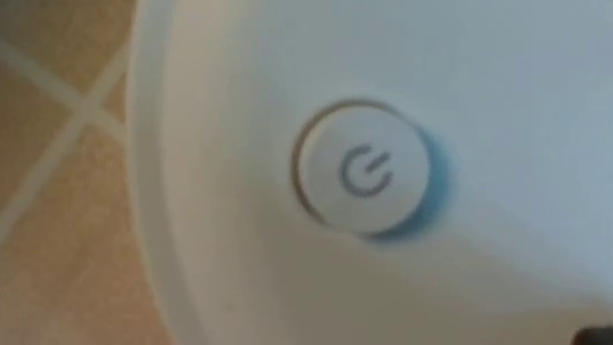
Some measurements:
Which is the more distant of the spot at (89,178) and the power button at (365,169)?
My answer is the spot at (89,178).
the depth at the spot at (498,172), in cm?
12.2 centimeters or so.
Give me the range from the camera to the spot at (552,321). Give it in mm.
Its depth is about 127 millimeters.
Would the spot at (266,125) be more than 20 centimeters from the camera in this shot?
No.
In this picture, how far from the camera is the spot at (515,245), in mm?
The camera is 124 millimeters from the spot at (515,245).
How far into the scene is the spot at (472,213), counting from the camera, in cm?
12.3 centimeters.
